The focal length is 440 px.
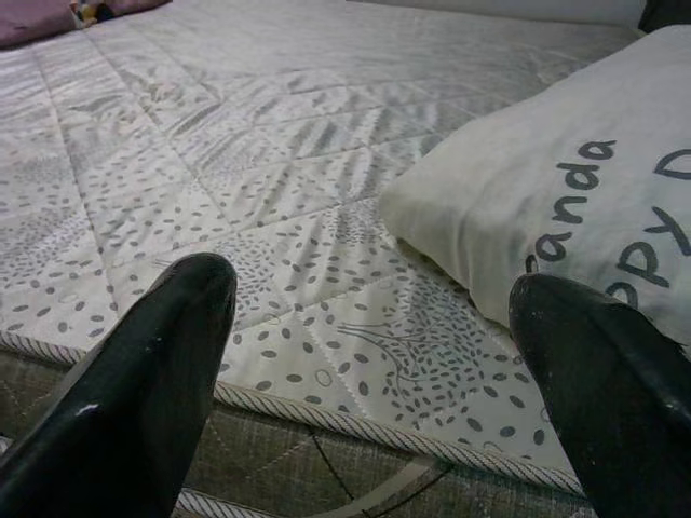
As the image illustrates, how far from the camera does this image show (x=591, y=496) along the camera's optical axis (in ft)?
0.243

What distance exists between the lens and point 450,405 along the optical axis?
235mm

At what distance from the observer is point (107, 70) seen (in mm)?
656

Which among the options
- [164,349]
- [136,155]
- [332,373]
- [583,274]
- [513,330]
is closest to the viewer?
[164,349]

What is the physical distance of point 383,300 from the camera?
0.294m

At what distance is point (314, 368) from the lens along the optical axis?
0.248m

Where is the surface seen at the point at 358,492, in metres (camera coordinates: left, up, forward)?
(-0.006, -0.118, 0.222)

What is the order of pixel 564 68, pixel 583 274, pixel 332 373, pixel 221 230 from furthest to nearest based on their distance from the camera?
pixel 564 68 → pixel 221 230 → pixel 332 373 → pixel 583 274

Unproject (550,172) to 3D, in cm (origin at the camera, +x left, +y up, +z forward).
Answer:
(-10.1, 4.3, 21.9)

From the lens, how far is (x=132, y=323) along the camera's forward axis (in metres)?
0.069

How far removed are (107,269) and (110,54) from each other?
1.924ft

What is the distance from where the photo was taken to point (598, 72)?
303mm

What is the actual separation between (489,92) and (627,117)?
1.638ft

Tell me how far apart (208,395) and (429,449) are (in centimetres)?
15.9

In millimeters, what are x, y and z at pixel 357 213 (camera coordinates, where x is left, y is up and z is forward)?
(-9, 39, 378)

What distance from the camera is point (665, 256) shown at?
182 mm

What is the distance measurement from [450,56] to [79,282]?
77.8 centimetres

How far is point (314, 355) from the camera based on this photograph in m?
0.255

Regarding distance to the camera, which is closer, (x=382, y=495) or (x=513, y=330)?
(x=513, y=330)

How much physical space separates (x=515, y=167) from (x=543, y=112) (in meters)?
0.053

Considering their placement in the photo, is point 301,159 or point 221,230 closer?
point 221,230

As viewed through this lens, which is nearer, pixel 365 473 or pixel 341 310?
pixel 365 473

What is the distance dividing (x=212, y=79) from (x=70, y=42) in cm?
33.1
